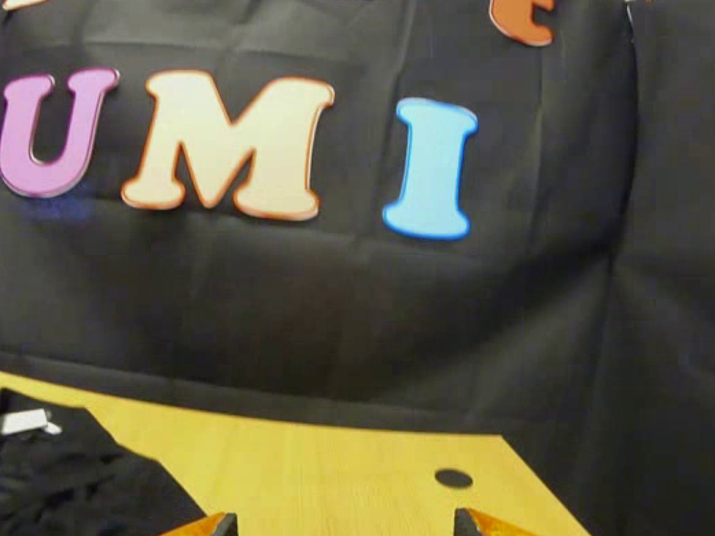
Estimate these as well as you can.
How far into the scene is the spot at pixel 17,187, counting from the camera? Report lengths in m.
It's about 0.741m away.

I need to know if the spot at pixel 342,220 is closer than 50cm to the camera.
No.

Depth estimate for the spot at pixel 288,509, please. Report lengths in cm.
39.6cm or so.

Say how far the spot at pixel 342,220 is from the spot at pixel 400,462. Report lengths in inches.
About 19.4in apart.

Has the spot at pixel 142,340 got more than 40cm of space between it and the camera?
Yes.

